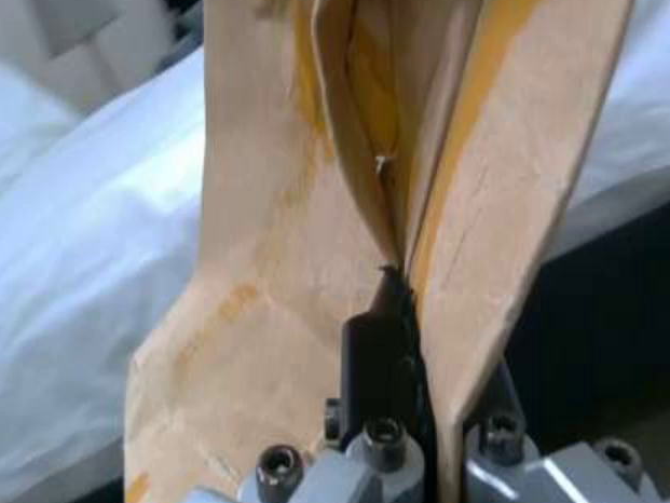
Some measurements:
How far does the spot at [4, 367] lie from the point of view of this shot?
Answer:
52.2cm
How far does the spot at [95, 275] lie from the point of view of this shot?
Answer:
51.2cm
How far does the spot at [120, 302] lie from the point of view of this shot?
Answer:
51.3cm
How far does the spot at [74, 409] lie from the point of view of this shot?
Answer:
53.1cm
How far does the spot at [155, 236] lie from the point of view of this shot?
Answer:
50.4cm
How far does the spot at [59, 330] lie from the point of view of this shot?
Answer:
51.7cm
